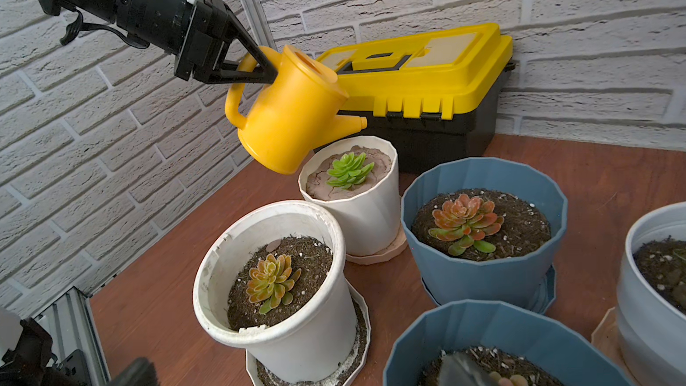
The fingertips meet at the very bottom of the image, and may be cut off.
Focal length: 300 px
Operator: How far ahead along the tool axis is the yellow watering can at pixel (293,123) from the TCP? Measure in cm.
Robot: Around 29.5 centimetres to go.
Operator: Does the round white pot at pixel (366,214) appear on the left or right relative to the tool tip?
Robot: Going by the photo, right.
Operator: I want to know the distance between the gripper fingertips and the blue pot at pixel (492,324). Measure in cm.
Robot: Around 19.9 centimetres to the blue pot at pixel (492,324).
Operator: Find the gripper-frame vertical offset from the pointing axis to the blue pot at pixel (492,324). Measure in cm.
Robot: In the gripper frame, the vertical correction needed to align with the blue pot at pixel (492,324) is 8.9 centimetres down.
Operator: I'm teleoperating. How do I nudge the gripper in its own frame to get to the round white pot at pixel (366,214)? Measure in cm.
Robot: The fingertips will meet the round white pot at pixel (366,214) after a gripper-frame move of 8.0 centimetres right, 8.8 centimetres down and 26.6 centimetres forward.
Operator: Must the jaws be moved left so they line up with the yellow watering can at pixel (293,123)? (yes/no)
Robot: Yes
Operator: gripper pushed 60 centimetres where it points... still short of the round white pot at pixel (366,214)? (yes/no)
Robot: No
